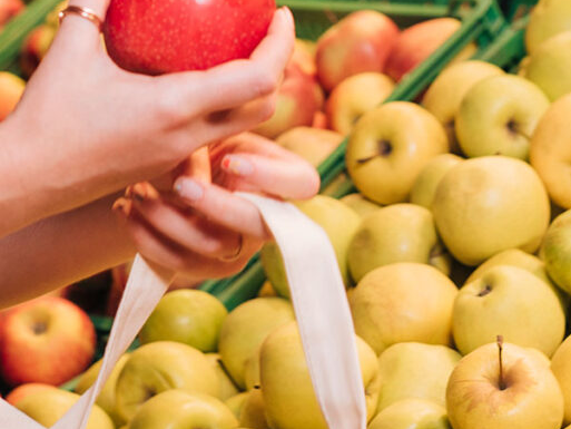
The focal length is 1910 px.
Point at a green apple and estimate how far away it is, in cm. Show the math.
Location: (490, 208)
Opposite edges: (433, 220), (547, 197)
Apparent size = √((547 − 433)² + (220 − 197)²) = 116 px
Physical size ≈ 7.4 cm
Distance from the camera = focal length × physical size / apparent size = 1910 × 7.4 / 116 = 121.8 cm
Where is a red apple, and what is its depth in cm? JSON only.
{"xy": [184, 7], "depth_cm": 93.9}
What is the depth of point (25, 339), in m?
1.303
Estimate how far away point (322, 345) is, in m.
0.898
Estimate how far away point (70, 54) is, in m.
0.845
